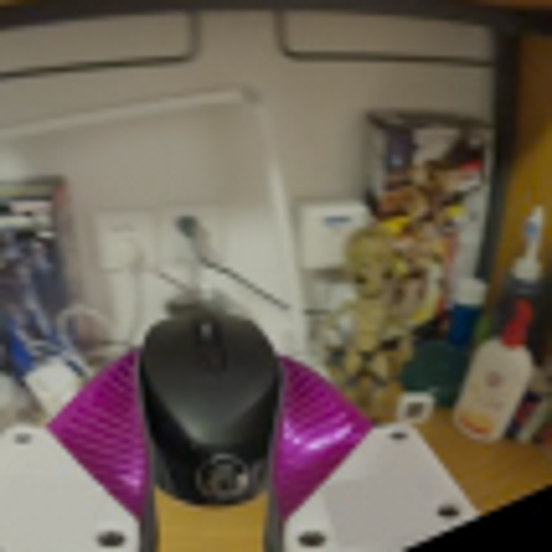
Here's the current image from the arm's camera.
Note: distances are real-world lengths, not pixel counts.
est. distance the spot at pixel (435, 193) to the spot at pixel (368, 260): 14.5 centimetres
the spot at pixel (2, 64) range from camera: 44.7 centimetres
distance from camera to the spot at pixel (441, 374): 62.0 centimetres
